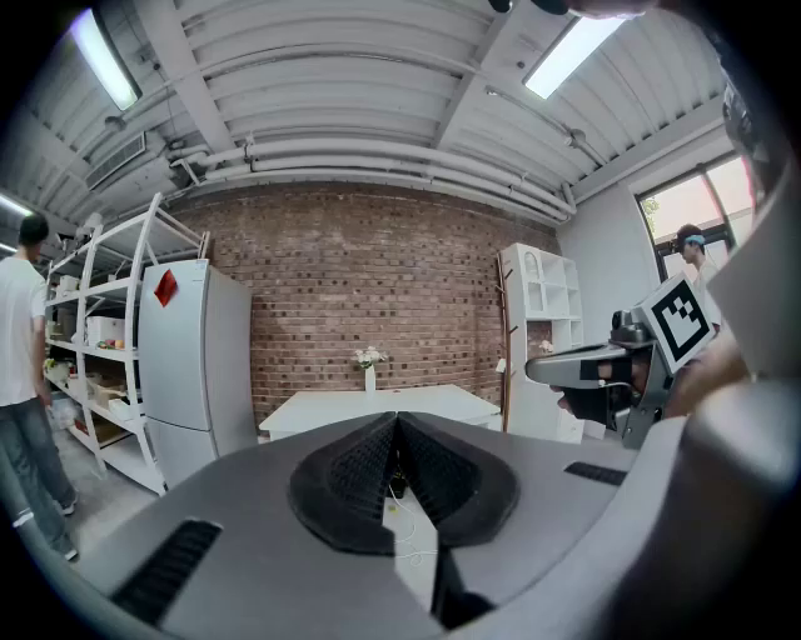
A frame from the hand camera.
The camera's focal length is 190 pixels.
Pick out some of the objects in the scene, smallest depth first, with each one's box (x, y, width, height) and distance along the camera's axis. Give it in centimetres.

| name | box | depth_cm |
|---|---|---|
| white table | [259, 385, 242, 55] | 93.2 |
| white bookshelf | [501, 244, 82, 198] | 145.0 |

